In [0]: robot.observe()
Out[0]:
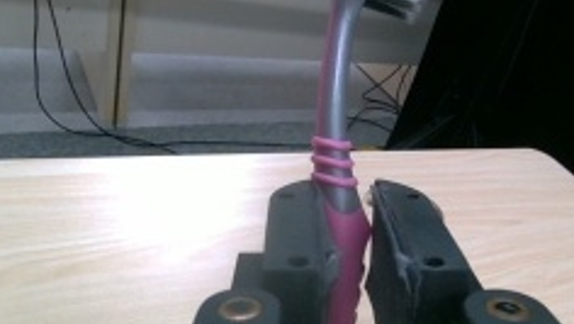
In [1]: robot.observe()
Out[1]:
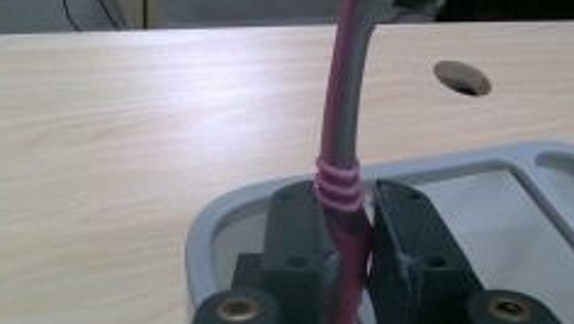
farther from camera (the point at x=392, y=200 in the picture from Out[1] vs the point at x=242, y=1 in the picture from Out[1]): the point at x=242, y=1 in the picture from Out[1]
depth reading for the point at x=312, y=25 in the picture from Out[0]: 166 cm
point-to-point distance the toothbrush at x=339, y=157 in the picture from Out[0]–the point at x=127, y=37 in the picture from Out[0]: 142 cm
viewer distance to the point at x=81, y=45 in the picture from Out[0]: 137 cm
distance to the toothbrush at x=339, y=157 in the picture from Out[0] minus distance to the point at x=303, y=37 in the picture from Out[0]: -158 cm
